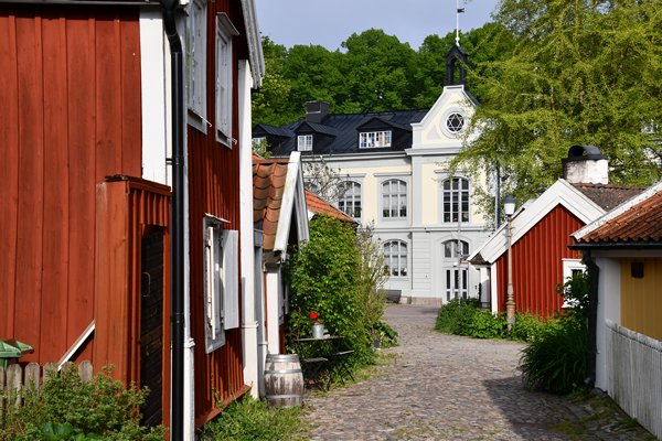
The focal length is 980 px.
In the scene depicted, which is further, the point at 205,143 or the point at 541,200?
the point at 541,200

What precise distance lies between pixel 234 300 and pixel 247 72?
3.42 meters

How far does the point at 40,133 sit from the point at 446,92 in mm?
44967

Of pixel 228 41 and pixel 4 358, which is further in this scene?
pixel 228 41

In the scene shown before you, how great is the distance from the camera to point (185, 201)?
28.3 ft

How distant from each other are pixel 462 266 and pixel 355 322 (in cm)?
3478

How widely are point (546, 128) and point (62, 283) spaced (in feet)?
77.3

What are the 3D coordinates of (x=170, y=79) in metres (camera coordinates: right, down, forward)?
(-1.39, -1.22, 8.52)

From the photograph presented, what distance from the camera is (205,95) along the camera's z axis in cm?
1043

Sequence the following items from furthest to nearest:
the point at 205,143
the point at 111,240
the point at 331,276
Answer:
the point at 331,276 > the point at 205,143 > the point at 111,240

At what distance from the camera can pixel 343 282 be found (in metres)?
16.5

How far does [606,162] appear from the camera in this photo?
25.0 m

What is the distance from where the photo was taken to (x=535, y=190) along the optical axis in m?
31.3

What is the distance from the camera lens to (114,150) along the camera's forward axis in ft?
27.2

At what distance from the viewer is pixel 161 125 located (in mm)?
8305

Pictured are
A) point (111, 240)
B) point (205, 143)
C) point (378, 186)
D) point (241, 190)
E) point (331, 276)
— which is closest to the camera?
point (111, 240)

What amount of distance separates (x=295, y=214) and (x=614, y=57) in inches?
673

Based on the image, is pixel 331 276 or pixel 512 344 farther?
pixel 512 344

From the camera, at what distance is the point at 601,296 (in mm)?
14703

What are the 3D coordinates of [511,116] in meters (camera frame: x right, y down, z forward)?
(5.42, -3.13, 29.56)

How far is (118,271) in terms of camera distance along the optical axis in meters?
7.06

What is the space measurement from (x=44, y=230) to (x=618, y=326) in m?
8.27

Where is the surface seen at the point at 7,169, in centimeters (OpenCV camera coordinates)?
(-270, -43, 821)
